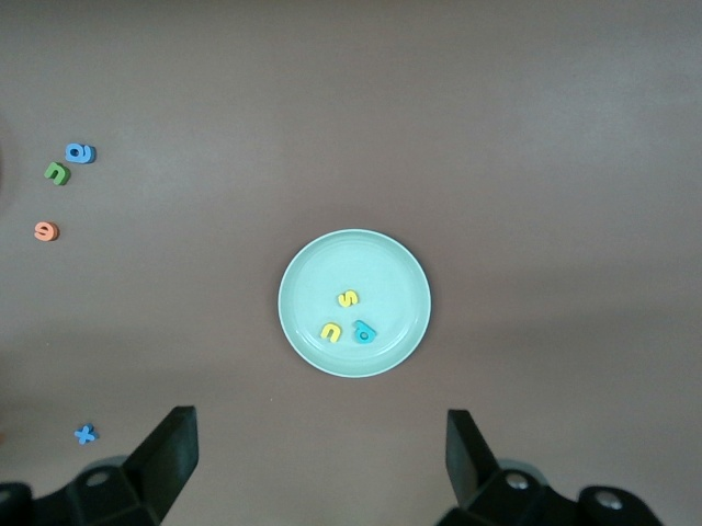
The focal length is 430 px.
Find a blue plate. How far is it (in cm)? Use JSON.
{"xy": [366, 263], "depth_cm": 56.2}
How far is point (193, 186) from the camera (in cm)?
56.1
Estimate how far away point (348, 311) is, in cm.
57.3
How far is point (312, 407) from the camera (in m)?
0.60
